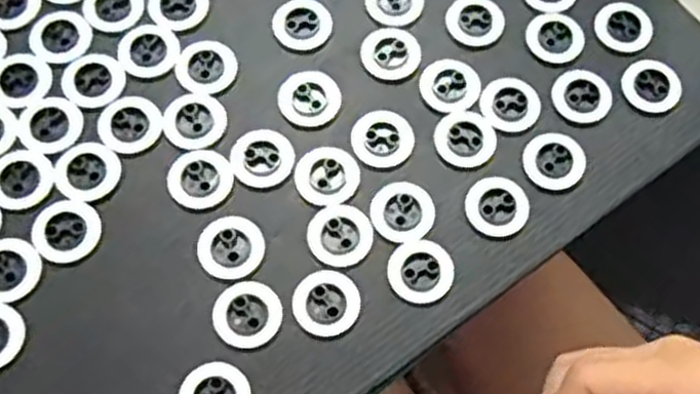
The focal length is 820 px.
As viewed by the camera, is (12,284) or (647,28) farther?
(647,28)

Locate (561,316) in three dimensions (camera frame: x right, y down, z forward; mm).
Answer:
(151, 85, 568)

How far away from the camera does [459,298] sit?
1.155 feet

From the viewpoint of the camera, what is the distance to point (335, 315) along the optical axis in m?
0.347

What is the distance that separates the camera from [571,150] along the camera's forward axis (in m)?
0.377

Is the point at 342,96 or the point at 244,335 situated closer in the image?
the point at 244,335

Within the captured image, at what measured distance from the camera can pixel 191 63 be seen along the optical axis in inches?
15.57

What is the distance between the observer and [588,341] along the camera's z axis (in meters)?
0.563

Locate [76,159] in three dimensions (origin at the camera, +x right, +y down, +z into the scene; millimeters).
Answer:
(-121, -16, 375)

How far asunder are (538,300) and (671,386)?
0.292 m

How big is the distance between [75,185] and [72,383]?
88mm

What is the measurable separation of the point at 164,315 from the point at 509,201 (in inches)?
6.23

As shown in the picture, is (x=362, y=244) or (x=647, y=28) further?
(x=647, y=28)

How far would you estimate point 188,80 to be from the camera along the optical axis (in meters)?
0.392

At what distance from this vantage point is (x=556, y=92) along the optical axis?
0.391m

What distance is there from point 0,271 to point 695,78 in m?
0.332

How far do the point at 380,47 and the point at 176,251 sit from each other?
0.138 meters

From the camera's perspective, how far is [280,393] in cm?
33.7

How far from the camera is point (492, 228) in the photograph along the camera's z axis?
1.191 feet

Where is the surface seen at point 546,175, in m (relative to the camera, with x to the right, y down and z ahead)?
(0.091, -0.010, 0.372)

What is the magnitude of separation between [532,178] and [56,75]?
22.6 centimetres
